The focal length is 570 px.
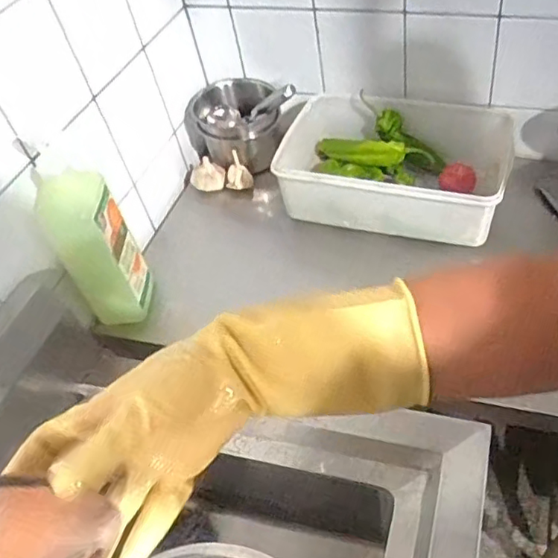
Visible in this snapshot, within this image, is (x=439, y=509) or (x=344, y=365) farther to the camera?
(x=439, y=509)

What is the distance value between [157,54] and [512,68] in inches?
19.83

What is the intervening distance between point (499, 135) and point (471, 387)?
1.823 feet

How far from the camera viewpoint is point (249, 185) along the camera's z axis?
2.976 feet

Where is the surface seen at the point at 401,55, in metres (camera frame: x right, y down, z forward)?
(0.168, -0.304, 0.781)

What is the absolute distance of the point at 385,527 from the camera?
0.729m

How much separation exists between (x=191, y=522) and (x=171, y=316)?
0.287 meters

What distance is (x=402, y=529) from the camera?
0.620 meters

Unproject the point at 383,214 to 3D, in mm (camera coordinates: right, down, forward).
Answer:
(147, -90, 797)

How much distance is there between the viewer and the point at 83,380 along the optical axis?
0.766m

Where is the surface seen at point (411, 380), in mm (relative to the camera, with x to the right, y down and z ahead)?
(83, 64, 347)

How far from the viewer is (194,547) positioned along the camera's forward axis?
2.287 feet

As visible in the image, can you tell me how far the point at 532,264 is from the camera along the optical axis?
1.108 ft

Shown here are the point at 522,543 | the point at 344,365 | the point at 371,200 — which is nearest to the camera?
the point at 344,365

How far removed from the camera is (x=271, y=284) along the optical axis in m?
0.861

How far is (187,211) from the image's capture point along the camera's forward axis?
0.936 meters

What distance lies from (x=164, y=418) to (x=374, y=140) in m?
0.640

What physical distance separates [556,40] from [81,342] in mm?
719

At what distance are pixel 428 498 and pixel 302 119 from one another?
0.588m

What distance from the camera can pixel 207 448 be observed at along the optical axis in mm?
378

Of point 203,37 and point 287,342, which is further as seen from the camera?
point 203,37

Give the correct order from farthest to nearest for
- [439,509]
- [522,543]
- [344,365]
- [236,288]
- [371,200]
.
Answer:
[522,543], [236,288], [371,200], [439,509], [344,365]

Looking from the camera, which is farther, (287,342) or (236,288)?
(236,288)
